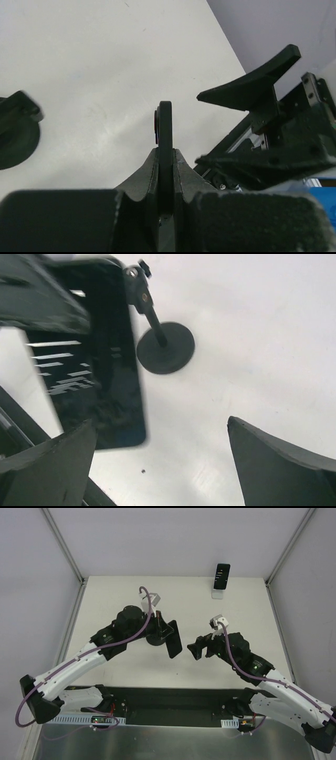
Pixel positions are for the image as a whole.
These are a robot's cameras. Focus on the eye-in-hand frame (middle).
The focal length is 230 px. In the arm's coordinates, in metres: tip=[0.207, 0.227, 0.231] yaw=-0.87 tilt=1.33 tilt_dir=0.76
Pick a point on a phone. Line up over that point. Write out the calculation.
Phone: pixel (102, 377)
Going straight down, the gripper lands at: (199, 466)
Gap right in the image ~ -0.038 m
Gap up in the image ~ 0.029 m
Image right, in the arm's axes = (cos(yaw), sin(yaw)) = (cos(-0.87), sin(-0.87)) = (0.645, -0.764)
Image up, in the arm's axes = (-sin(yaw), cos(yaw)) = (0.764, 0.645)
Move = gap right * image right + gap up * image up = -0.038 * (0.645, -0.764) + 0.029 * (0.764, 0.645) = (-0.002, 0.048) m
Goal = tip + move = (0.207, 0.227) + (-0.002, 0.048) = (0.205, 0.275) m
Distance to move = sqrt((-0.002)**2 + 0.048**2) = 0.048 m
Lined up to begin with (within 0.02 m)? 0.048 >= 0.02, so no
